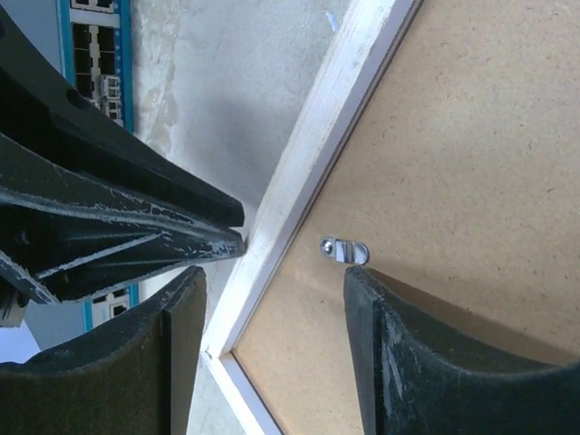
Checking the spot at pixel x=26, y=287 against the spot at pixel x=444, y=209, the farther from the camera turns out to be the spot at pixel x=26, y=287.
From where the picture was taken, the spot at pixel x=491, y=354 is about 0.07 m away.
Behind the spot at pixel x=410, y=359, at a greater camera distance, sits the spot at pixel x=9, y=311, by 0.09 m.
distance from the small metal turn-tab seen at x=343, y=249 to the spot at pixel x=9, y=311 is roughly 0.13 m
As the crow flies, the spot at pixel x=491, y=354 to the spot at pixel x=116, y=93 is 0.27 m.
